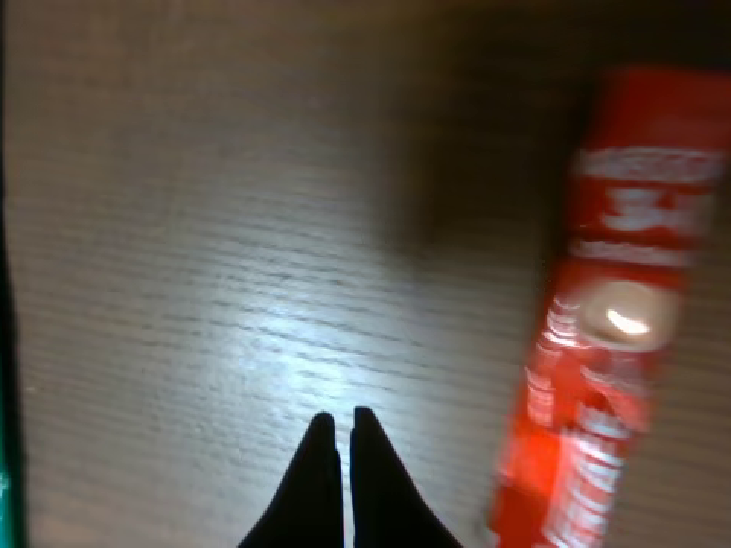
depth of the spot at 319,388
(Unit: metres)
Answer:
0.141 metres
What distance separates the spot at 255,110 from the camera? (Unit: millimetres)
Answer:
120 millimetres
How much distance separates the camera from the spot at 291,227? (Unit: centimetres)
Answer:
12.8 centimetres
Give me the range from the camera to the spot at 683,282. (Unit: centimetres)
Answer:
12.2 centimetres
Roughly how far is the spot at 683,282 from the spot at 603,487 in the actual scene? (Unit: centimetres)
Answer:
5.3 centimetres
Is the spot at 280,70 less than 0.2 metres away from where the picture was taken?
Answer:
yes
